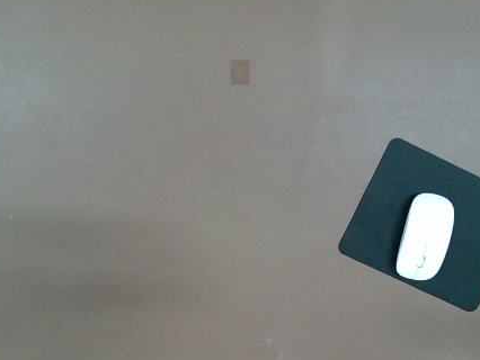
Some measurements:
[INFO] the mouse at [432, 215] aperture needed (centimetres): 5.8
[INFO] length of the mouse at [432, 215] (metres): 0.109
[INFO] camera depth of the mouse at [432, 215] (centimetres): 53.5
